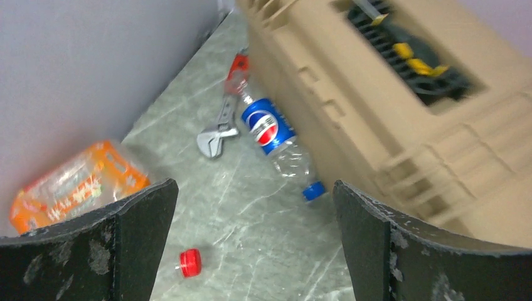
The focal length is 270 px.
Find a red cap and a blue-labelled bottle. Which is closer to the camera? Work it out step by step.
Red cap: pixel (191, 257), depth ~ 32.6 cm
Blue-labelled bottle: pixel (268, 126), depth ~ 40.6 cm
Compare the depths: 32.6 < 40.6
Answer: red cap
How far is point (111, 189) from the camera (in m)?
0.33
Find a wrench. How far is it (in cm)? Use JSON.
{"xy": [222, 130], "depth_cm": 44.9}
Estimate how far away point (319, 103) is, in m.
0.28
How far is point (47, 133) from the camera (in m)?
0.34
